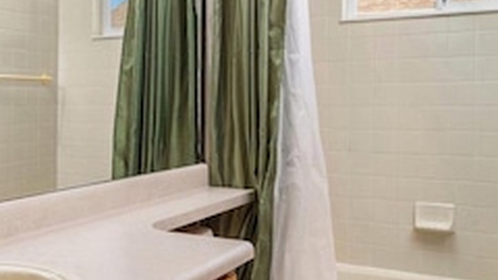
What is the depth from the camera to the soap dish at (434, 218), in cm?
264.8
